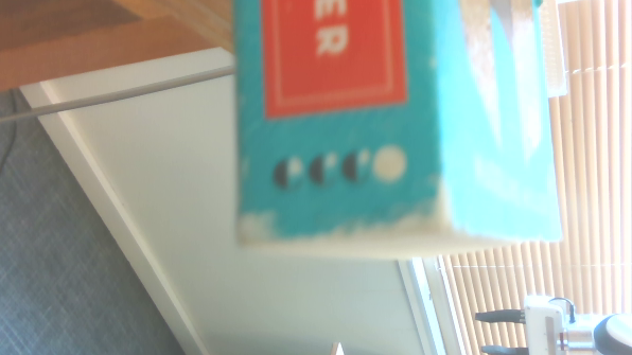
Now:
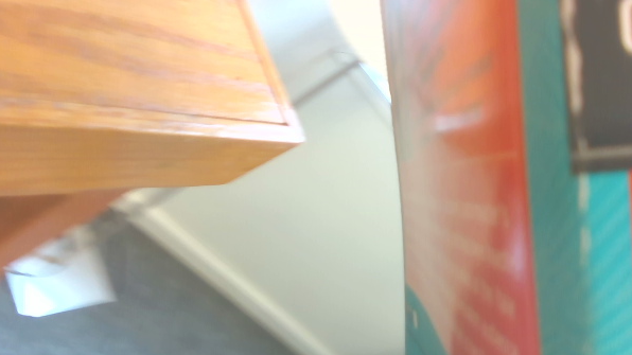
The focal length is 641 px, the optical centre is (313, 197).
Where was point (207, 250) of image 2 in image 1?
[101, 174]
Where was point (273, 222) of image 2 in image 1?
[183, 169]
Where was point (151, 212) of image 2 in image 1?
[57, 114]
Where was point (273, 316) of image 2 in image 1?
[144, 264]
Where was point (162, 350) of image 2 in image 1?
[18, 261]
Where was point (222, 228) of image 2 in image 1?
[126, 157]
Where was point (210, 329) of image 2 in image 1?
[76, 256]
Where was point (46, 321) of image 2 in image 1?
out of view
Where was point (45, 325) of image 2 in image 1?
out of view
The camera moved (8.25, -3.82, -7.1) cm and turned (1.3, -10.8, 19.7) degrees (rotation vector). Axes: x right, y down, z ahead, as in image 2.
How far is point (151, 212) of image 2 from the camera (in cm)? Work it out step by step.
In image 1: (57, 114)
Lens distortion: small
Corrected for the turn = (57, 114) rotated by (-1.3, 10.8, -19.7) degrees = (177, 199)
Parallax in x = 177 - 151 = 26 px
Pixels from centre = 177 - 313 = -136 px
Depth = (focal length * move right - pixels from centre * move ahead) / parallax = (641 * 8.25 - (-136) * (-7.1)) / 26 = (5288.25 - 965.6) / 26 = 4322.65 / 26 = 166.3 cm
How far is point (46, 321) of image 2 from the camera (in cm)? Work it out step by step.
In image 1: out of view, so can't triangulate
Depth ≈ 130.0 cm
